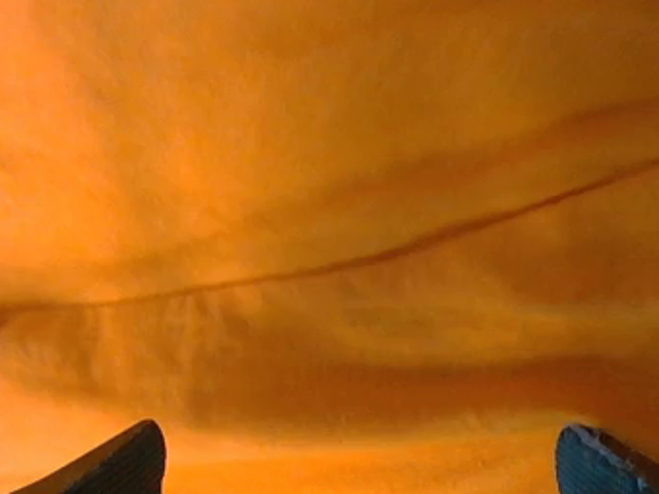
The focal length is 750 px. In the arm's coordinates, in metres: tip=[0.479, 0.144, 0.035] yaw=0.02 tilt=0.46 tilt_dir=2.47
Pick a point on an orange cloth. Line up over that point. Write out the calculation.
Orange cloth: pixel (367, 179)
Going straight down, the gripper lands at: (383, 401)
Gap right in the image ≈ -0.005 m
Gap up in the image ≈ 0.047 m
Image right, in the arm's axes = (cos(yaw), sin(yaw)) = (cos(0.02), sin(0.02)) = (1.000, 0.020)
Image up, in the arm's axes = (-sin(yaw), cos(yaw)) = (-0.020, 1.000)
Move = gap right × image right + gap up × image up = -0.005 × (1.000, 0.020) + 0.047 × (-0.020, 1.000) = (-0.006, 0.047) m
New position = tip + move = (0.479, 0.144) + (-0.006, 0.047) = (0.473, 0.191) m
Length of the move = √((-0.006)² + 0.047²) = 0.047 m
Lined up before moving (within 0.02 m)? 0.047 ≥ 0.02, so no
